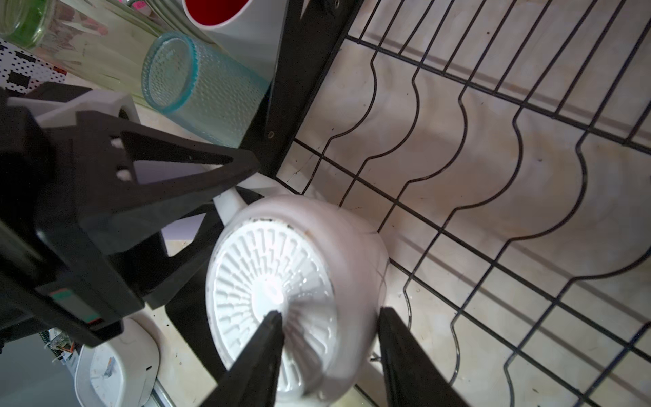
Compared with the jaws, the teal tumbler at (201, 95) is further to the left in the image.
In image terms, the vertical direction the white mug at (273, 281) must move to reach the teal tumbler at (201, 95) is up.
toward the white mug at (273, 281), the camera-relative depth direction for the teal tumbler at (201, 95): closer
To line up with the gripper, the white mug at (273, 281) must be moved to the right in this image.
